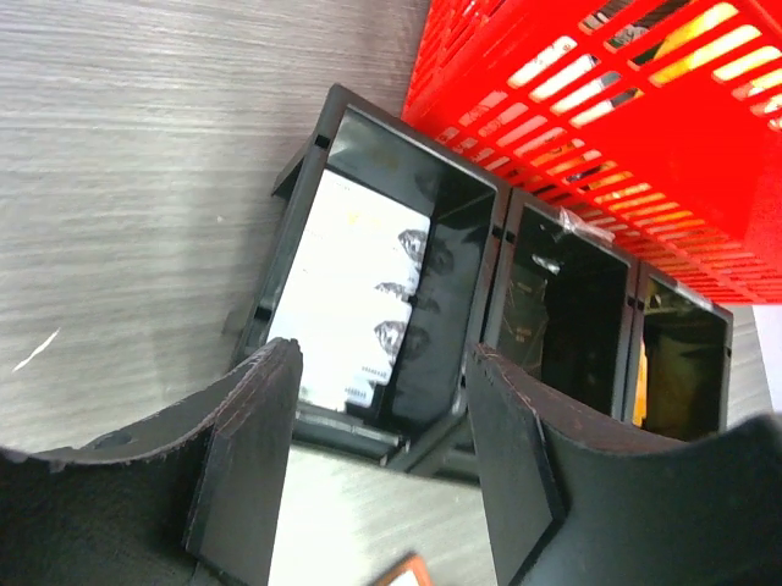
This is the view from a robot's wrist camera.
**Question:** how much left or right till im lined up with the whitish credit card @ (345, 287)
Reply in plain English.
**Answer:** To be in line with the whitish credit card @ (345, 287), the fingertips should slide 2.5 cm left.

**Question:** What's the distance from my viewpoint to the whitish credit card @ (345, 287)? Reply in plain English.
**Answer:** Looking through the camera, the whitish credit card @ (345, 287) is about 29.9 cm away.

